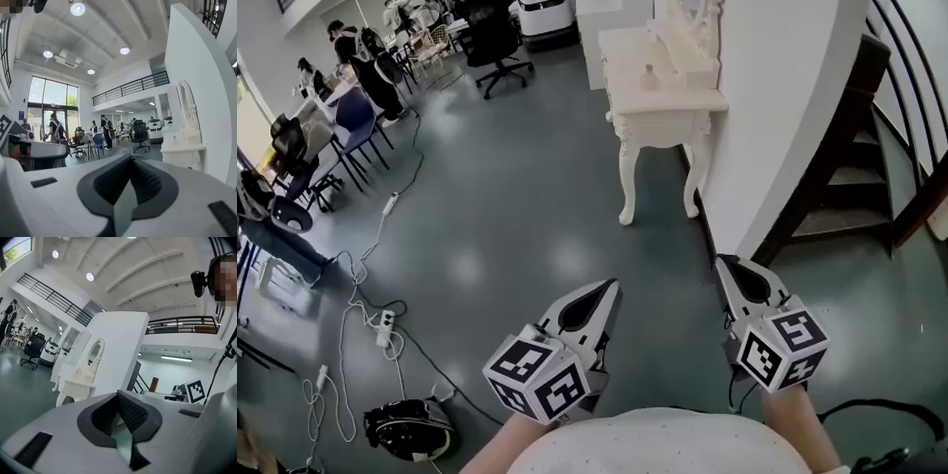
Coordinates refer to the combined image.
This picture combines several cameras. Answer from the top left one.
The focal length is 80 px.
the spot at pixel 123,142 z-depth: 4.69m.
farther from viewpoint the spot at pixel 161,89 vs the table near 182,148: The spot at pixel 161,89.
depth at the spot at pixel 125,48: 3.66m.
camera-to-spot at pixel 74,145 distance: 3.13m.
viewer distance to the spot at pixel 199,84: 0.49m.
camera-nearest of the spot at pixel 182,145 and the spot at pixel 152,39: The spot at pixel 182,145.
